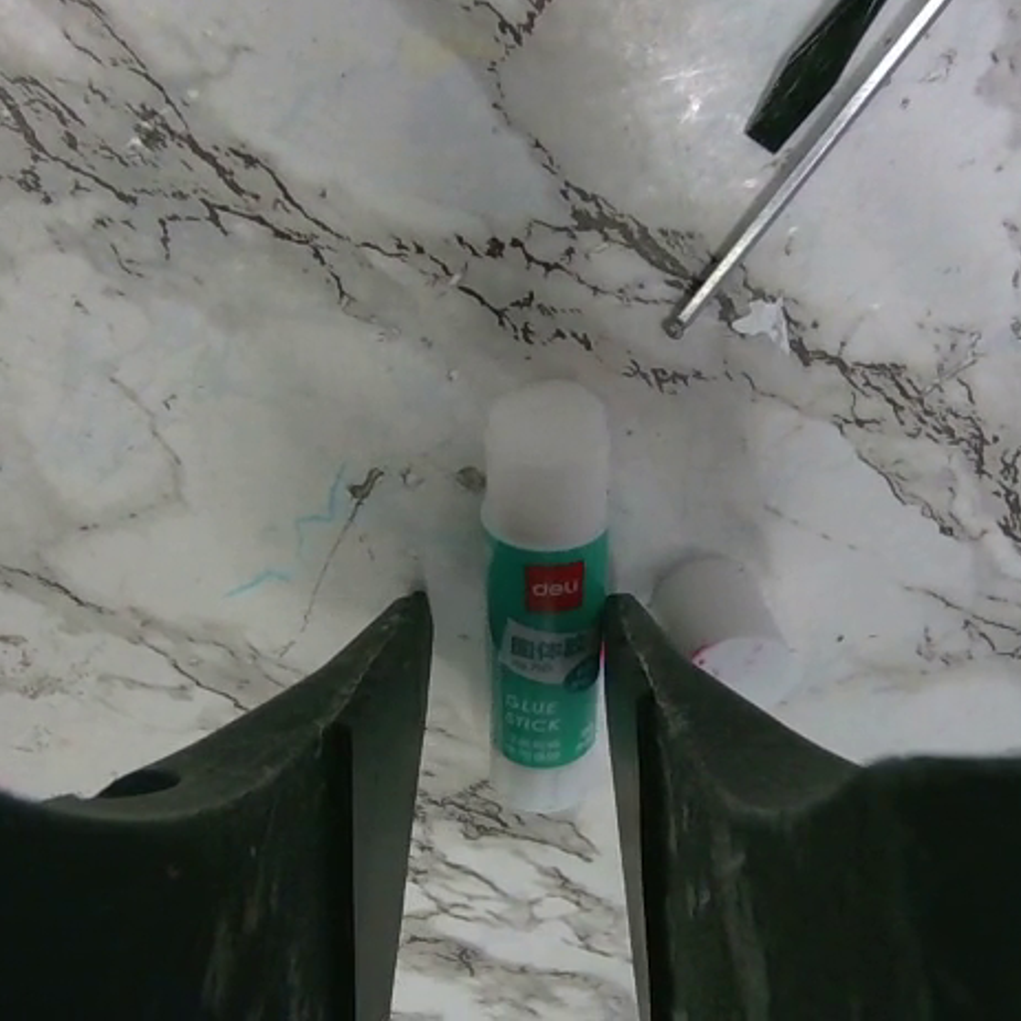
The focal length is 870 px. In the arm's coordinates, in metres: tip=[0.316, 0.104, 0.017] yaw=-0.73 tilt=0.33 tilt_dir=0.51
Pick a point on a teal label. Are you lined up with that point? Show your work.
Teal label: at (545, 592)
Where the gripper would land: (515, 611)
Offset right in the picture ≈ 0.004 m
Offset up in the picture ≈ 0.013 m
Picture right, in the arm's axes = (cos(yaw), sin(yaw)) = (cos(-0.73), sin(-0.73)) = (0.745, -0.667)
Picture up, in the arm's axes = (-sin(yaw), cos(yaw)) = (0.667, 0.745)
Move = offset right × picture right + offset up × picture up = 0.004 × (0.745, -0.667) + 0.013 × (0.667, 0.745) = (0.012, 0.007) m
Target = tip + move = (0.316, 0.104) + (0.012, 0.007) = (0.328, 0.111) m
Length of the move = √(0.012² + 0.007²) = 0.014 m
Lined up (within 0.02 m)? 0.014 < 0.02, so yes
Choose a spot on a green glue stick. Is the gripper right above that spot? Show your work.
Green glue stick: at (545, 442)
Where the gripper would land: (515, 611)
Offset right in the picture ≈ 0.005 m
Offset up in the picture ≈ 0.034 m
Picture right, in the arm's axes = (cos(yaw), sin(yaw)) = (cos(-0.73), sin(-0.73)) = (0.745, -0.667)
Picture up, in the arm's axes = (-sin(yaw), cos(yaw)) = (0.667, 0.745)
Move = offset right × picture right + offset up × picture up = 0.005 × (0.745, -0.667) + 0.034 × (0.667, 0.745) = (0.026, 0.022) m
Target = tip + move = (0.316, 0.104) + (0.026, 0.022) = (0.342, 0.126) m
Length of the move = √(0.026² + 0.022²) = 0.034 m
Lined up (within 0.02 m)? 0.034 ≥ 0.02, so no
